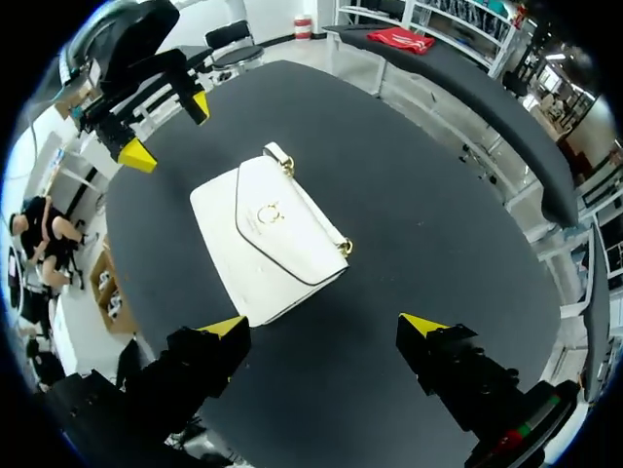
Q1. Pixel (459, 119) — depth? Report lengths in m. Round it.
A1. 1.53m

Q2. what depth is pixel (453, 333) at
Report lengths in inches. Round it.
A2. 3in

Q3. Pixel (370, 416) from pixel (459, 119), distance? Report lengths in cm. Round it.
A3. 245cm

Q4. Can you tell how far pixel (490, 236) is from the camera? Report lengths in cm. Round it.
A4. 29cm

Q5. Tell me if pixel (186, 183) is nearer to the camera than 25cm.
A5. No

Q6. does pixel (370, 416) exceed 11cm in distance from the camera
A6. Yes

